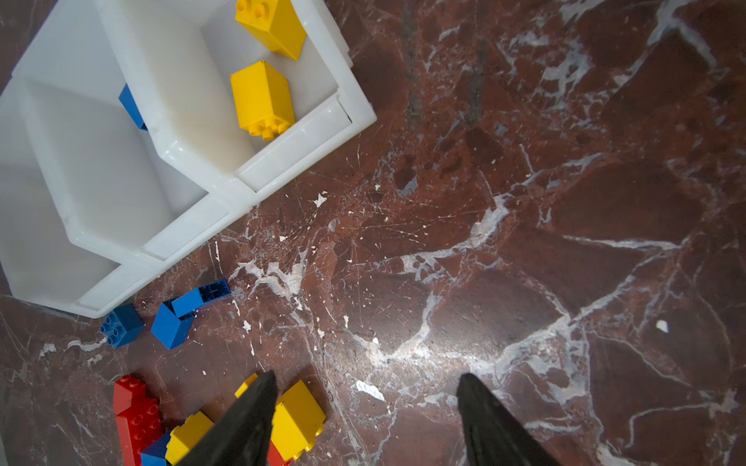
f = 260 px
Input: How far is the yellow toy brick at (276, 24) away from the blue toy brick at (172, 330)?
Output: 28.5 centimetres or so.
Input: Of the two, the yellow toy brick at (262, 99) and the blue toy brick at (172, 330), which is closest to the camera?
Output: Going with the yellow toy brick.
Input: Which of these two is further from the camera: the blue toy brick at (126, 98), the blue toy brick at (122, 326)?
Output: I'd go with the blue toy brick at (122, 326).
